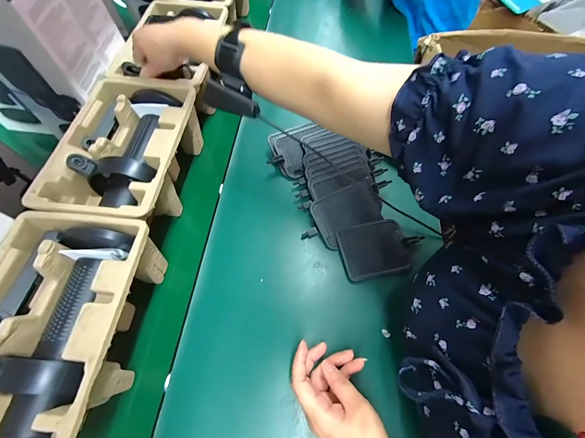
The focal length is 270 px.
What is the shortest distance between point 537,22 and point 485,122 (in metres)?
1.26

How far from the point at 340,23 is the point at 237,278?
2.338ft

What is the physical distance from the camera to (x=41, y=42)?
327 millimetres

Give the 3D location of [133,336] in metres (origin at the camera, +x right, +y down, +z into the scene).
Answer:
(-0.207, 0.153, 0.357)

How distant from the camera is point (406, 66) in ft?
0.87

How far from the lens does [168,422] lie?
0.30 metres

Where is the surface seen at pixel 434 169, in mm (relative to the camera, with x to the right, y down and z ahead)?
(124, -43, 238)

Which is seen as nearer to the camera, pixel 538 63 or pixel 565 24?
pixel 538 63

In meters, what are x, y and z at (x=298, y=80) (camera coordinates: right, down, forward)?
(0.007, -0.153, 0.302)

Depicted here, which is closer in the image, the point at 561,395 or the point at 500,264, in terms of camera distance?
the point at 561,395

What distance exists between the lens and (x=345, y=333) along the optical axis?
420 mm

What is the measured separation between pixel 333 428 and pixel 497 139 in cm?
27.7

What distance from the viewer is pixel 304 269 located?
1.551 feet

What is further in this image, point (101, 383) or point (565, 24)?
point (565, 24)

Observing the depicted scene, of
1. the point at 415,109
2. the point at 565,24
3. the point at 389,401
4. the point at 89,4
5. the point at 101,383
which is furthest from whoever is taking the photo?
the point at 565,24

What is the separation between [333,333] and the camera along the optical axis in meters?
0.42

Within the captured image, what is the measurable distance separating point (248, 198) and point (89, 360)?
304 millimetres

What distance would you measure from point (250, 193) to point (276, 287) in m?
0.17

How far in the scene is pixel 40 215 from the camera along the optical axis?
0.31 meters

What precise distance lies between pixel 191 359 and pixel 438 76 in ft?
1.36

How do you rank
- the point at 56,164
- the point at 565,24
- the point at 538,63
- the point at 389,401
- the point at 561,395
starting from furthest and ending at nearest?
the point at 565,24, the point at 56,164, the point at 389,401, the point at 538,63, the point at 561,395

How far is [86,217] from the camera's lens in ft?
1.01

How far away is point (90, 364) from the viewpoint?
240 millimetres
